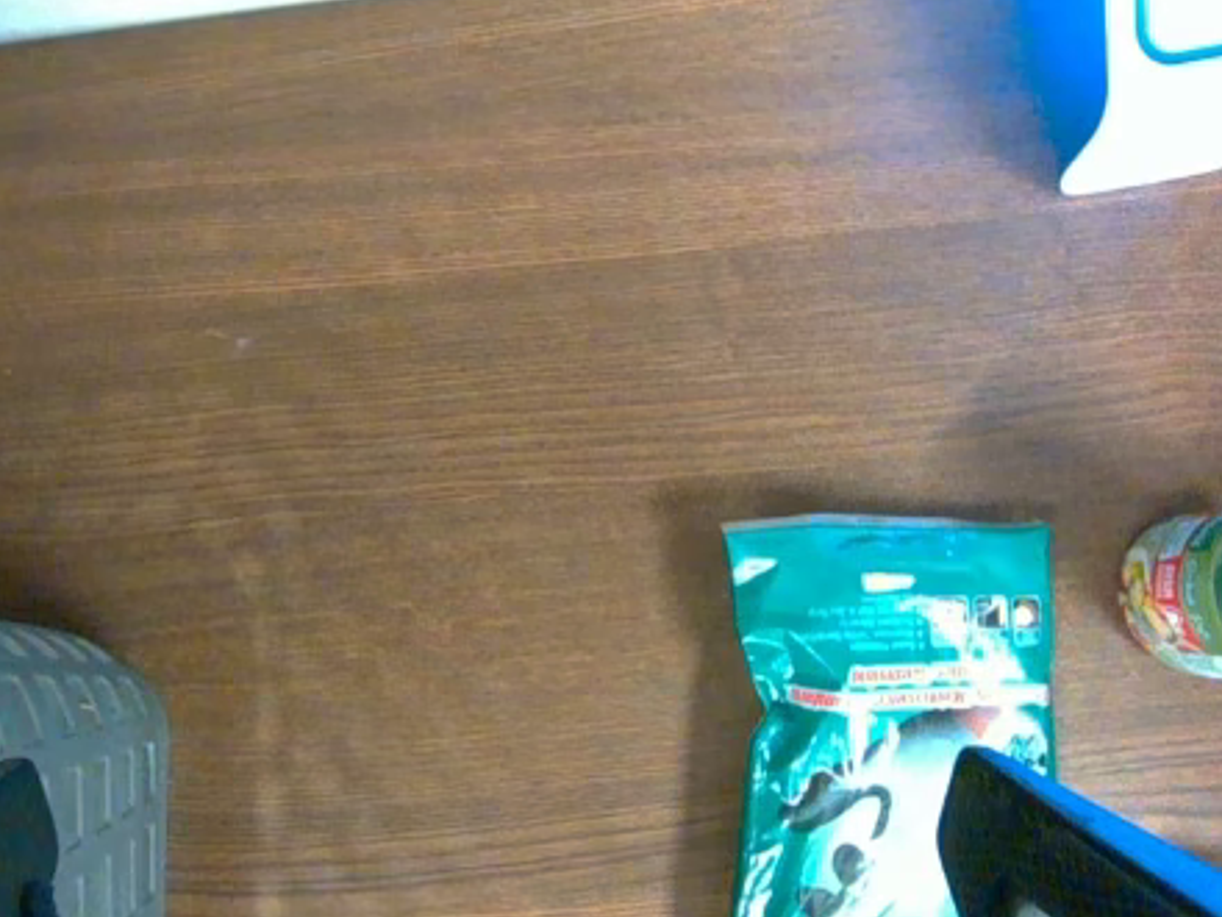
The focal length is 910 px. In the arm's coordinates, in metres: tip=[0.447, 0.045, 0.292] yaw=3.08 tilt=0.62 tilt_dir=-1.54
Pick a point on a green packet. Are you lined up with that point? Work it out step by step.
Green packet: pixel (892, 607)
Where the gripper would land, going straight down: (545, 677)
Gap right in the picture ≈ 0.135 m
Gap up in the picture ≈ 0.029 m
Picture right, in the arm's axes = (cos(yaw), sin(yaw)) = (cos(3.08), sin(3.08)) = (-0.998, 0.062)
Picture up, in the arm's axes = (-sin(yaw), cos(yaw)) = (-0.062, -0.998)
Move = gap right × picture right + gap up × picture up = 0.135 × (-0.998, 0.062) + 0.029 × (-0.062, -0.998) = (-0.137, -0.021) m
Target = tip + move = (0.447, 0.045) + (-0.137, -0.021) = (0.310, 0.024) m
Length of the move = √((-0.137)² + (-0.021)²) = 0.139 m
Lined up (within 0.02 m)? 0.139 ≥ 0.02, so no
